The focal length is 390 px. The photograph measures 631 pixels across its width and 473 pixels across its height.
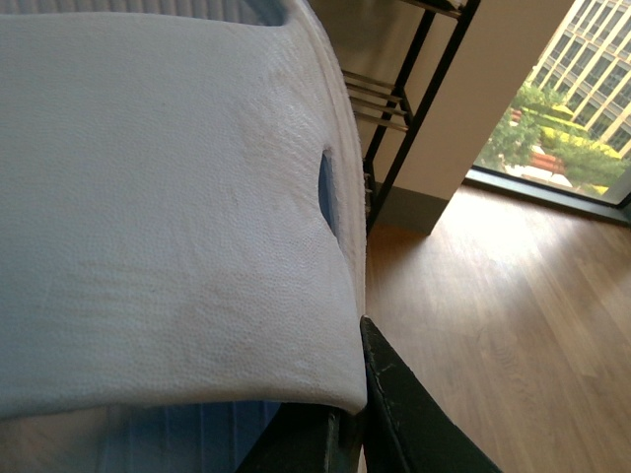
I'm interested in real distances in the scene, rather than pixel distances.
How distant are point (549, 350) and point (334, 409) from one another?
0.965 metres

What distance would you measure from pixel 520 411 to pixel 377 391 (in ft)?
2.636

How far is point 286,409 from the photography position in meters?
0.062

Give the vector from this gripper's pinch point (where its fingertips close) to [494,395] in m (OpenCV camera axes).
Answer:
(0.326, 0.267, 0.628)

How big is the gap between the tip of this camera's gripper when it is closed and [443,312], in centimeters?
79.8

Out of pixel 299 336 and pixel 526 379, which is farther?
pixel 526 379

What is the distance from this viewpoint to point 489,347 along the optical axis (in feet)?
2.651

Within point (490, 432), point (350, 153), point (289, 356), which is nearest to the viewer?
point (289, 356)

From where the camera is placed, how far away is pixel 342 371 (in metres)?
0.069

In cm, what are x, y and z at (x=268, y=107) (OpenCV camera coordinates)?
(-0.9, -2.7, 7.8)

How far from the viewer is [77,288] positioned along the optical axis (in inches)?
2.29

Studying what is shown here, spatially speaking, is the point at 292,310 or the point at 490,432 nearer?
the point at 292,310

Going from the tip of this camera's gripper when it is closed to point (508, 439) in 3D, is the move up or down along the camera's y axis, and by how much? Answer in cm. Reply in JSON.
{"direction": "down", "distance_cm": 32.3}

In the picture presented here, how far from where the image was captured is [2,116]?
0.068m

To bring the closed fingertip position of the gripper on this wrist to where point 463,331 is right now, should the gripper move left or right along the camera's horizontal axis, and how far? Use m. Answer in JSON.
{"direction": "right", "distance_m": 0.302}

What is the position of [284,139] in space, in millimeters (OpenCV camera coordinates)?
(-6, -20, 78)

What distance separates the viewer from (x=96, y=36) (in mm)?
80

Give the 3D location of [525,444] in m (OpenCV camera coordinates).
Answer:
(0.368, 0.357, 0.680)

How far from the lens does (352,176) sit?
0.097 metres

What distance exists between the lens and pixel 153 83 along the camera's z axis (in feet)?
0.245

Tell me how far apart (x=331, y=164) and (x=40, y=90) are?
0.058m

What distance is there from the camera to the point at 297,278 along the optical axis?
0.219 feet

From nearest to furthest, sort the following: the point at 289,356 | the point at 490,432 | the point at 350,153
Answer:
1. the point at 289,356
2. the point at 350,153
3. the point at 490,432

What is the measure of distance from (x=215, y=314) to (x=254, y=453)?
0.021 meters

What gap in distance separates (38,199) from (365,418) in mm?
67

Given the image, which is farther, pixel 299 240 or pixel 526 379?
pixel 526 379
